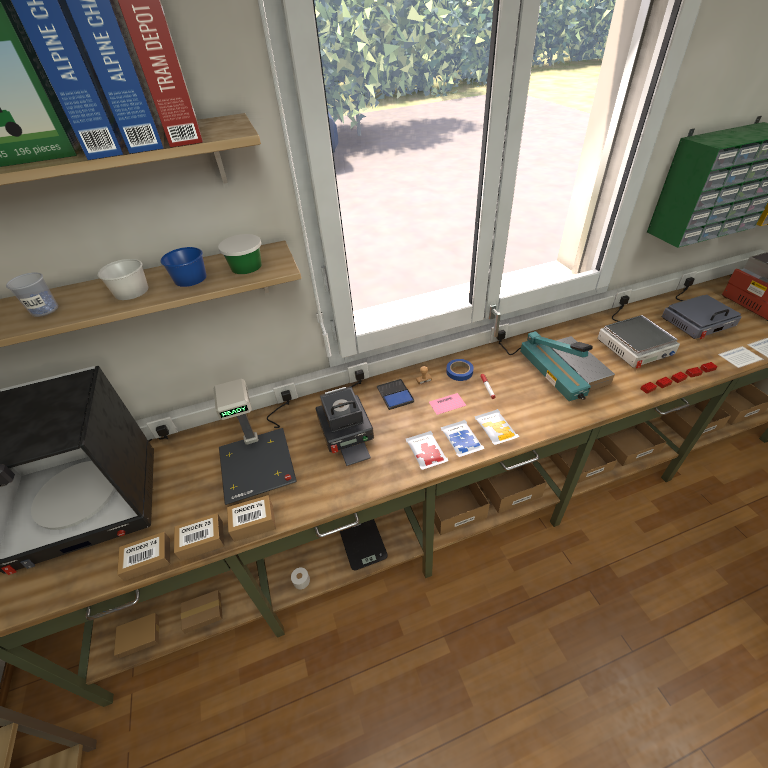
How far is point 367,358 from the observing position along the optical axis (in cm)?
183.7

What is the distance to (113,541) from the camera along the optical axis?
1.372 meters

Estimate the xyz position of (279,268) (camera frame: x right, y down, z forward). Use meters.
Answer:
(-0.304, -0.336, 1.274)

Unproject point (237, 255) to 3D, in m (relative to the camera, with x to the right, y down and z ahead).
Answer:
(-0.404, -0.354, 1.207)

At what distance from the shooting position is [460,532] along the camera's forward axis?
200.8 cm

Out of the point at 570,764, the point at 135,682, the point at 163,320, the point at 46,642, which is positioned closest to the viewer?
the point at 163,320

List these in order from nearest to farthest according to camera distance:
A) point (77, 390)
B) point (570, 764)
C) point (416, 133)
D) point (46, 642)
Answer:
point (77, 390), point (570, 764), point (46, 642), point (416, 133)

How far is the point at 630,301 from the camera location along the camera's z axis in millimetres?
2139

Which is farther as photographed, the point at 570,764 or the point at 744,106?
the point at 744,106

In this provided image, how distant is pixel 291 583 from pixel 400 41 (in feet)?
32.561

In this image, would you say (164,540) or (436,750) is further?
(436,750)

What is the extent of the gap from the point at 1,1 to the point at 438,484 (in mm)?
1578

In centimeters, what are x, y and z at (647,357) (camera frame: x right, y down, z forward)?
(107.3, -10.8, 178.4)

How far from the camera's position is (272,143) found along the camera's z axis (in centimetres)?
123.1

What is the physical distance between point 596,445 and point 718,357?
68.3 centimetres

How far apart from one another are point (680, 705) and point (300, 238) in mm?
2223

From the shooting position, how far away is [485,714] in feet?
5.546

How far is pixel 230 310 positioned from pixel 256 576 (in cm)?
116.8

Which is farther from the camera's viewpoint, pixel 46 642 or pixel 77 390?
pixel 46 642

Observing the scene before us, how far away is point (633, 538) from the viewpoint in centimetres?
216.6

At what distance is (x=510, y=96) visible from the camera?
132.9cm

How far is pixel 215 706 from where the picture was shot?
1.760m

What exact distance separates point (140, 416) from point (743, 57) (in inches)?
100.60
